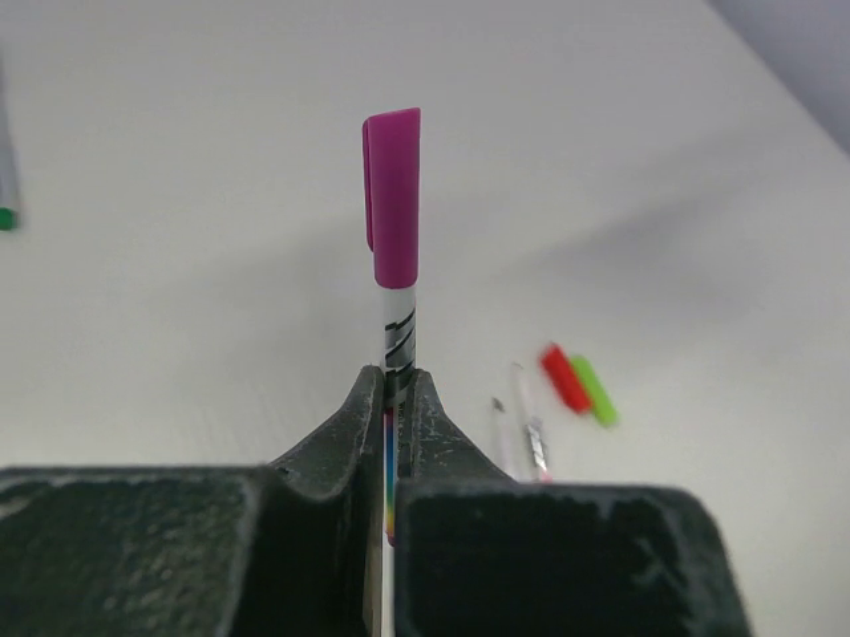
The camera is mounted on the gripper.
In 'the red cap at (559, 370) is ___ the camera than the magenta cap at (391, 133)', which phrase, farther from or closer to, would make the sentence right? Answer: farther from
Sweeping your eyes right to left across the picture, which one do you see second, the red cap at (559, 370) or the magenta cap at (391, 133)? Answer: the magenta cap
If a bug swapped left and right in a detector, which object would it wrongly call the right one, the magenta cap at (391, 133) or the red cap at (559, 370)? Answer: the magenta cap
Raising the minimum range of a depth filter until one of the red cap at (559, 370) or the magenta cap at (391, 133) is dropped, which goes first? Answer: the magenta cap
